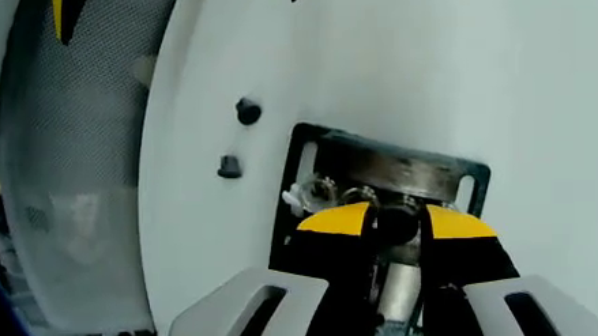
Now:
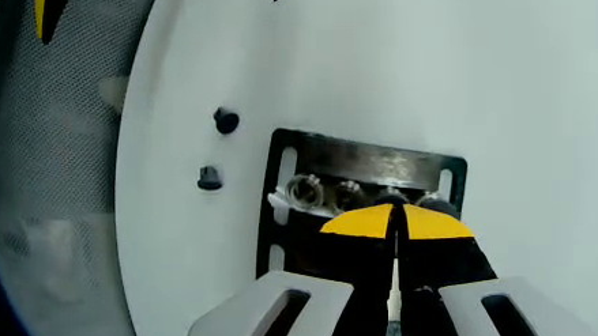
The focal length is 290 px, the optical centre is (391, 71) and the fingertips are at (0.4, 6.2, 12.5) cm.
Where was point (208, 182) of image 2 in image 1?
[228, 172]
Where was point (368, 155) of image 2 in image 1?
[385, 162]
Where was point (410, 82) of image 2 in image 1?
[439, 81]
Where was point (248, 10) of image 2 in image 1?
[273, 1]
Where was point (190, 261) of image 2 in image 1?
[207, 244]
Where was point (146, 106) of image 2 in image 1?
[171, 94]
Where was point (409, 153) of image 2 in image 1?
[430, 158]
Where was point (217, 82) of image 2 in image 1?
[240, 73]
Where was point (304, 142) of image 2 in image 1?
[321, 143]
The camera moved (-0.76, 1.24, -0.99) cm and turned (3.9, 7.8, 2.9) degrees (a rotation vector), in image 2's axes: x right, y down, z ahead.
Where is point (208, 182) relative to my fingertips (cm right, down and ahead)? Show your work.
Match in image 1: (228, 172)
Lens distortion: too large to triangulate
Estimated depth ≈ 16.2 cm
Right of the camera ≈ -12.7 cm
Down from the camera ≈ 7.7 cm
Offset = (right, down, depth) − fingertips = (-12.7, 7.7, 16.2) − (0.4, 6.2, 12.5) = (-13.1, 1.5, 3.7) cm
Between the fingers? no
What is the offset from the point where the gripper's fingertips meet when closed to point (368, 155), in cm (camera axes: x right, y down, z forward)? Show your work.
Match in image 1: (385, 162)
Lens distortion: small
With the camera's turn undone = (385, 162) rotated by (-3.9, -7.8, -2.9) degrees = (350, 187)
Shift in y = 187 − 155 = 32 px
Pixels from centre = 187 − 71 = 116 px
Depth = (focal length × move down − pixels from centre × move ahead) ÷ shift = (290 × 1.24 − 116 × (-0.99)) ÷ 32 = (359.6 − (-114.84)) ÷ 32 = 474.44 ÷ 32 = 14.8 cm
Right of the camera = (x − centre x) × depth ÷ focal length = (368 − 391) × 14.8 ÷ 290 = -1.2 cm
Down from the camera = (y − centre y) × depth ÷ focal length = (155 − 71) × 14.8 ÷ 290 = 4.3 cm
Offset = (right, down, depth) − fingertips = (-1.2, 4.3, 14.8) − (0.4, 6.2, 12.5) = (-1.6, -1.9, 2.3) cm
Between the fingers? no
